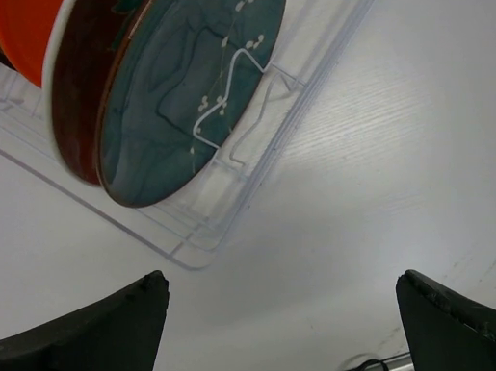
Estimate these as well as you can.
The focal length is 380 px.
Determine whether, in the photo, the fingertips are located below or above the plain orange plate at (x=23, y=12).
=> below
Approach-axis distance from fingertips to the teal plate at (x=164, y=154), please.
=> about 0.156 m
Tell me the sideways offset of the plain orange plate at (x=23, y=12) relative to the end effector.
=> 0.181 m to the left
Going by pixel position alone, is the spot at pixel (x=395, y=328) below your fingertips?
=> yes
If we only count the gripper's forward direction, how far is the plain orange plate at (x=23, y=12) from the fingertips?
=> about 0.205 m
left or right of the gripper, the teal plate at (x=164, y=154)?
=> left
